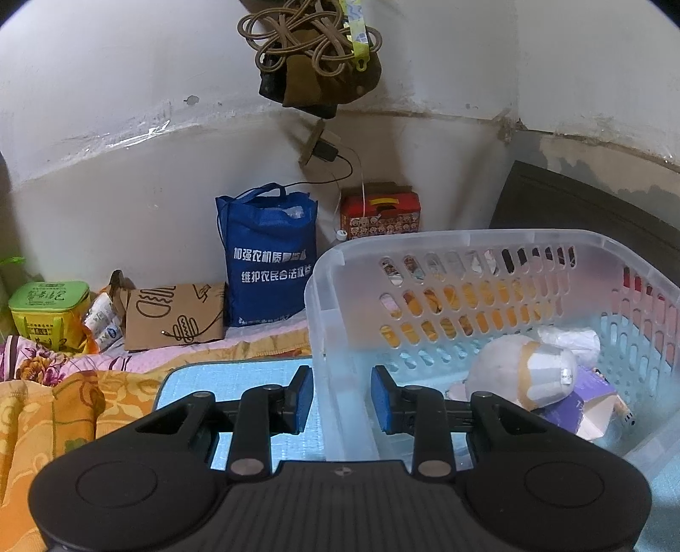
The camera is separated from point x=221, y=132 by 71.0 centimeters.
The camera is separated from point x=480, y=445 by 7.2 centimeters.
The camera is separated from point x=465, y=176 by 105.5 centimeters.
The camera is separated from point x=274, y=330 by 77.2 centimeters.
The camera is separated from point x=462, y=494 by 5.2 centimeters.
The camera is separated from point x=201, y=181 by 75.6 centimeters.
